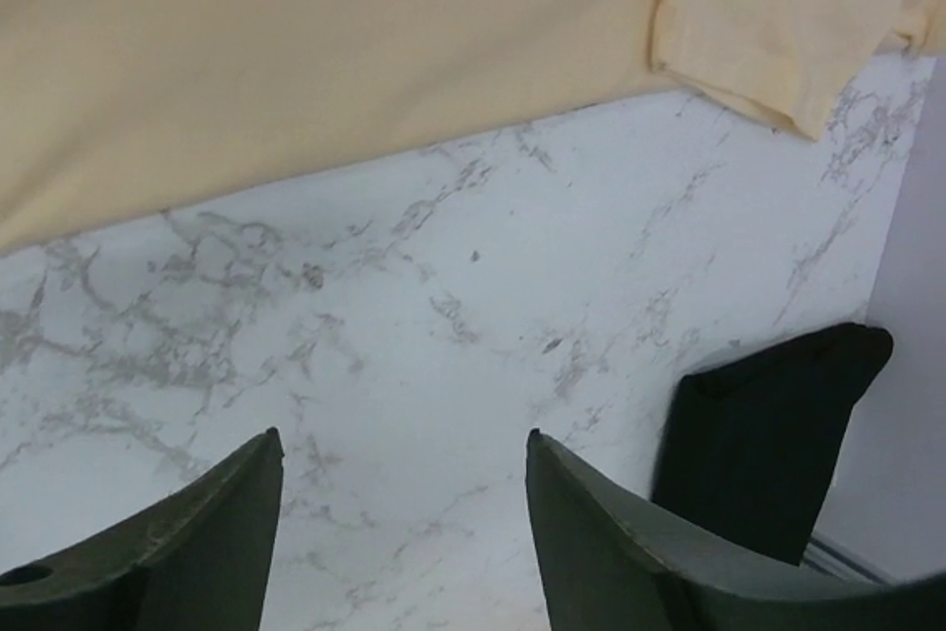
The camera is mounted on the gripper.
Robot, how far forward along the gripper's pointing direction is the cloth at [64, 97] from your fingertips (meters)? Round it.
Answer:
Close to 0.11 m.
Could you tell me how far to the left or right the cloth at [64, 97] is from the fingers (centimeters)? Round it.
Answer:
Just about 10 cm to the left.
